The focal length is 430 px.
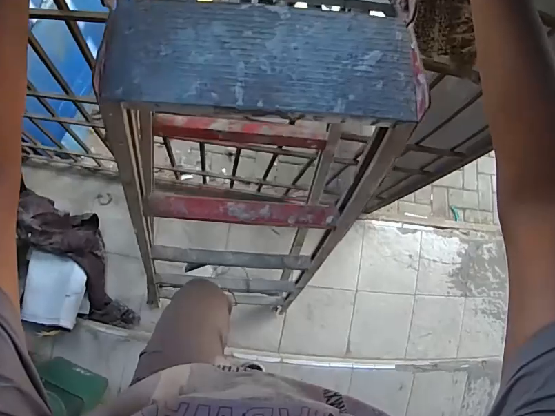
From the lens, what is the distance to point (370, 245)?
178.4 centimetres

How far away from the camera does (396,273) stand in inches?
69.33

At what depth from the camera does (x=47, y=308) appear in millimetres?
1329

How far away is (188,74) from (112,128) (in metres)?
0.090

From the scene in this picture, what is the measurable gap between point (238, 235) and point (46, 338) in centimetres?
85.7

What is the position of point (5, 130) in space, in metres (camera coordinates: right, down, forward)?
(-0.206, -0.055, 0.271)

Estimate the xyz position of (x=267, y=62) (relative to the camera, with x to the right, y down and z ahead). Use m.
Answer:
(-0.006, -0.123, 0.348)

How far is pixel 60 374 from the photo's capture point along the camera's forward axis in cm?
122.6

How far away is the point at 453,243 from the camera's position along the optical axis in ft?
6.046

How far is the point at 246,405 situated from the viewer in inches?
12.27

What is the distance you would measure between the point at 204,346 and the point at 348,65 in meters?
0.567

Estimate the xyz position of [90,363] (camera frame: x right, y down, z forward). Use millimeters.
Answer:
(-634, 592, 1371)

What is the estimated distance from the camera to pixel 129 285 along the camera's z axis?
5.143 ft

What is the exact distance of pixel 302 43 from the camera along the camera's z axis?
0.354m

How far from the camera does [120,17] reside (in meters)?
0.332
